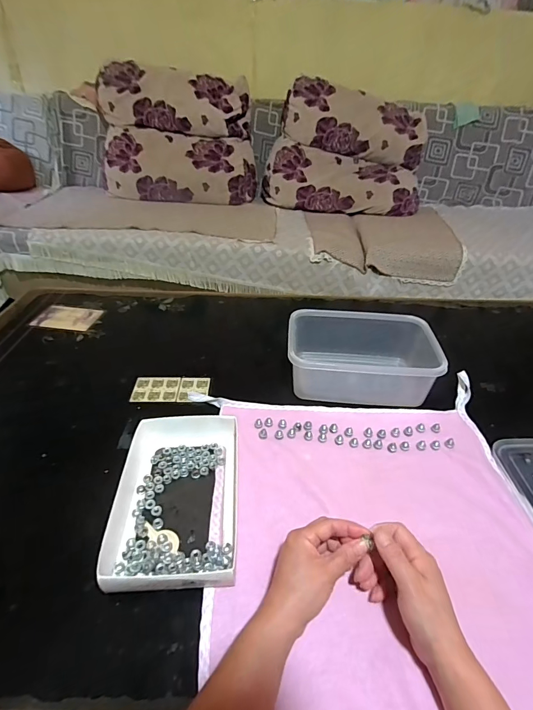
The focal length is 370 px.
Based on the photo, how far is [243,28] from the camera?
161.9cm

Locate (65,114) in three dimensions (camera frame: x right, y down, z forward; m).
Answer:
(-0.882, -1.054, 1.604)

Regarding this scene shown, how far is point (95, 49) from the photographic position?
5.022ft

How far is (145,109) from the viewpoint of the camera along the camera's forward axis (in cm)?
146.4

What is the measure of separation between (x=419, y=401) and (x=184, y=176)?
1385 millimetres

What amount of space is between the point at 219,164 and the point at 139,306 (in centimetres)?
99.7

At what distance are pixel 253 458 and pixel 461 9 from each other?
2263 mm

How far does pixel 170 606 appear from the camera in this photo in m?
0.361

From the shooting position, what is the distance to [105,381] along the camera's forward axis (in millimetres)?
620

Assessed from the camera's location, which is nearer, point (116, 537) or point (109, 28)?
point (116, 537)

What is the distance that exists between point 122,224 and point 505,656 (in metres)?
1.447

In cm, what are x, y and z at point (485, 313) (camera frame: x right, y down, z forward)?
(50.0, -9.4, 83.5)

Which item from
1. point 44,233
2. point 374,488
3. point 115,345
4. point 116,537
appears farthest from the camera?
point 44,233

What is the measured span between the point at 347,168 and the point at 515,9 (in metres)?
1.096

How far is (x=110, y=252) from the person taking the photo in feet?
4.135

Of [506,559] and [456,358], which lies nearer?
[506,559]

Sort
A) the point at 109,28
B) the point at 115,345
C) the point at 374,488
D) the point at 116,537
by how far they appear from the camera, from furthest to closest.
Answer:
the point at 109,28
the point at 115,345
the point at 374,488
the point at 116,537

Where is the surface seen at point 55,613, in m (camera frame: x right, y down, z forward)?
(-0.205, 0.251, 0.356)

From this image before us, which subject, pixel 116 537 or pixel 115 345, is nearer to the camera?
pixel 116 537

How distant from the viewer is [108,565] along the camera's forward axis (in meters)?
0.373

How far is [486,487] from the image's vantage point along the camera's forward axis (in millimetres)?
466

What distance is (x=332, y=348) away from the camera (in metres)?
0.736

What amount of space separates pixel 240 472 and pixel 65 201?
1.526 metres
